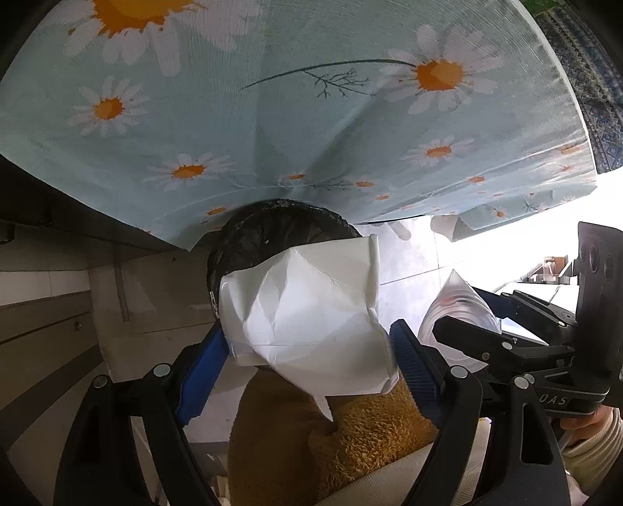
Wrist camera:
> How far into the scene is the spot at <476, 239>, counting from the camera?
1.219m
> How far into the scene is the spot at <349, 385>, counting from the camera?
0.095m
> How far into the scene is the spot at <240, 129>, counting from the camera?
0.106m
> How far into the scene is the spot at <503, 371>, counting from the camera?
0.087m
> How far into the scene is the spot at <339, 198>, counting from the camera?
0.302m
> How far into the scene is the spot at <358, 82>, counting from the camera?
0.076m
